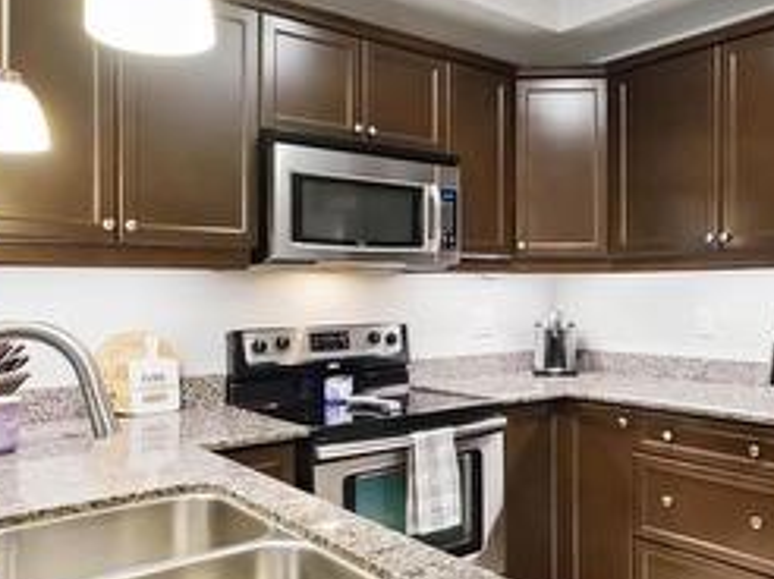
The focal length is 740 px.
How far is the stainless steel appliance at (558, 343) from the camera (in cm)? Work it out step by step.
Opposite edges: (556, 310), (556, 376)
Physical size ≈ 30.5 cm
Size in the image = 376 − 310 = 66 px
Depth = focal length × physical size ÷ size in the image = 740 × 30.5 ÷ 66 = 342.0 cm
